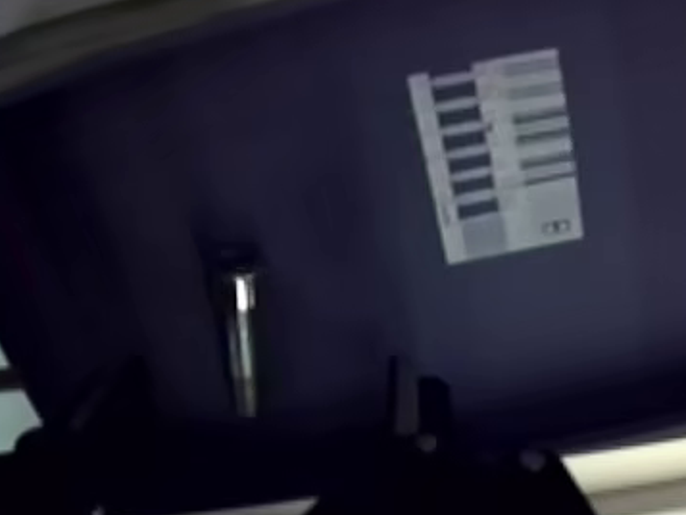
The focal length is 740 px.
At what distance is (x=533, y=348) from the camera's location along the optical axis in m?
0.20

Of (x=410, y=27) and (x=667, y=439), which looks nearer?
(x=410, y=27)

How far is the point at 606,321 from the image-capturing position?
0.631ft

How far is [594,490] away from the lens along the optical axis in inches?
9.17

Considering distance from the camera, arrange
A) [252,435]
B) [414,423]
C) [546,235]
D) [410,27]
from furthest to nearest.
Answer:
1. [252,435]
2. [546,235]
3. [410,27]
4. [414,423]

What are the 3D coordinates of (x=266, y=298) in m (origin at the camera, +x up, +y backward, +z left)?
(-0.011, -0.192, 0.020)

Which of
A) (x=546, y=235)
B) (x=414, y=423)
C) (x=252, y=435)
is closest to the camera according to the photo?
(x=414, y=423)

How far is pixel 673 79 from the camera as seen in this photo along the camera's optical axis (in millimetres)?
162

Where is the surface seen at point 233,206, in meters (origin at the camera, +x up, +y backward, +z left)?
(0.013, -0.184, 0.028)

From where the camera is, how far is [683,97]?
0.16 m

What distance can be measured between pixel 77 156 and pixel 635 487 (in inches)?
8.14

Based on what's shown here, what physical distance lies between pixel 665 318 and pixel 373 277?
0.08 metres

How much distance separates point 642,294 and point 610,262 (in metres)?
0.01

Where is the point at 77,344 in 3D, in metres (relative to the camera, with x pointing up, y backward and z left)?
(-0.024, -0.201, 0.076)

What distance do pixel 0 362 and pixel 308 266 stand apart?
0.364 ft

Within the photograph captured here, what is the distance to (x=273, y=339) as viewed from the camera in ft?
0.66

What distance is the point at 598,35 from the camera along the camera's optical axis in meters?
0.16

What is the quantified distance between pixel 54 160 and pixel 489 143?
110 mm

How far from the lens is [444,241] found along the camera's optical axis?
18.5cm

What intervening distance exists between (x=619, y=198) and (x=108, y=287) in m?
0.14

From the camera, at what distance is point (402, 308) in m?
0.19

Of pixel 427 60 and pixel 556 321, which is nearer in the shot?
pixel 427 60

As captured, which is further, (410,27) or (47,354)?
(47,354)
